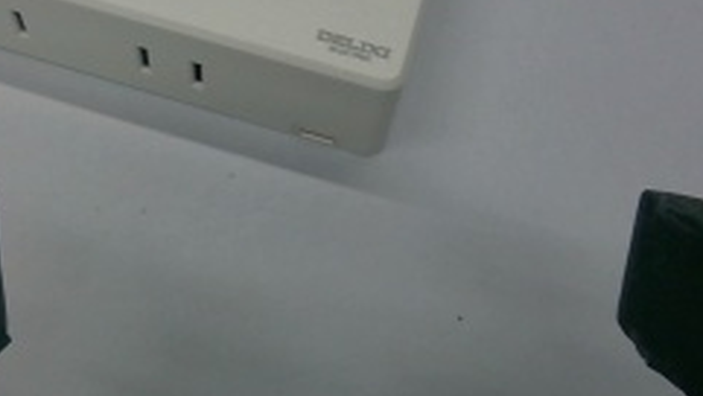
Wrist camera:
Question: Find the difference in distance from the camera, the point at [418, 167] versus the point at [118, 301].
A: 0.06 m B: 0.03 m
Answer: B

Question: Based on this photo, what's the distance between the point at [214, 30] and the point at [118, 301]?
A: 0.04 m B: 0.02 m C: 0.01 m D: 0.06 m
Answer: D

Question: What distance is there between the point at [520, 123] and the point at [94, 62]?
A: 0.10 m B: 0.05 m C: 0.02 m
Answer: A

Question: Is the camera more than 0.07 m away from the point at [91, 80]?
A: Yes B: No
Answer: A

